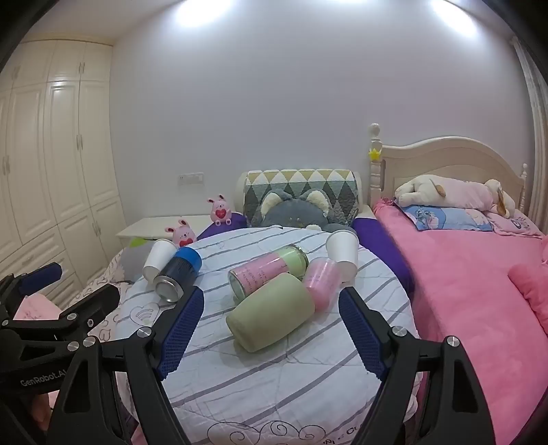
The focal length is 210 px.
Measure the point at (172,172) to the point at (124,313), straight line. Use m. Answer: about 1.441 meters
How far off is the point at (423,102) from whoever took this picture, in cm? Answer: about 89.1 centimeters
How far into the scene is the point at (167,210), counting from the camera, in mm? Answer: about 1657 millimeters
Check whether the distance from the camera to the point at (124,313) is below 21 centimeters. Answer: no
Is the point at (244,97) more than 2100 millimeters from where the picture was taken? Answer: no
